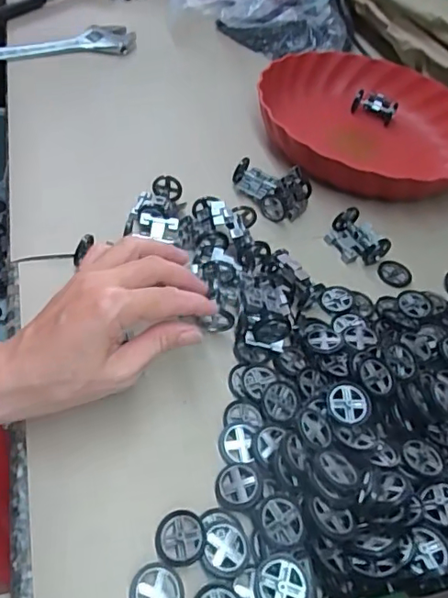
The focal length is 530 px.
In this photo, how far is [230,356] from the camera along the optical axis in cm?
39.5

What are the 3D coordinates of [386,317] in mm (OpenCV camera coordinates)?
(124, 12, 436)

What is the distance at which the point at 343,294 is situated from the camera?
1.463 ft

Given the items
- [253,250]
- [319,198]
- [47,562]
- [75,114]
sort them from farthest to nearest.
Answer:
[75,114] > [319,198] > [253,250] > [47,562]

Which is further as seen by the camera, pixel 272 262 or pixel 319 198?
pixel 319 198

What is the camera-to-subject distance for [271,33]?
69.5cm

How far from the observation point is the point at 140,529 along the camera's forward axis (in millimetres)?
313

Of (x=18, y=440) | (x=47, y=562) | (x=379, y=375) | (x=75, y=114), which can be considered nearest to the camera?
(x=47, y=562)

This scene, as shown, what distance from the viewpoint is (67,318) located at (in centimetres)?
29.3

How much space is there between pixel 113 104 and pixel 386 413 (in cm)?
54.0

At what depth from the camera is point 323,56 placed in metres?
0.642

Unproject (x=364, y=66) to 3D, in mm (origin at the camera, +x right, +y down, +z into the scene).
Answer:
(173, -288, 647)

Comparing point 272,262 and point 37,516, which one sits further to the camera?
point 272,262

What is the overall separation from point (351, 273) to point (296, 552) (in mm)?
246

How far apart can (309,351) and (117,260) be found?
0.515ft

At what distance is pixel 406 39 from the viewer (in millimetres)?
690

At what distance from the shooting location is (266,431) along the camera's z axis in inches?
13.95

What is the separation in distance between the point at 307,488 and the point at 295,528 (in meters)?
0.023

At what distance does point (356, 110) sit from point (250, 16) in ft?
0.672

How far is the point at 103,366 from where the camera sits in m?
0.301

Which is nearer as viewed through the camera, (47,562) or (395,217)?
(47,562)

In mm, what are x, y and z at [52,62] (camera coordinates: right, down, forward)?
(-215, -297, 616)

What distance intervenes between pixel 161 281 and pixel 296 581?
17.5 cm
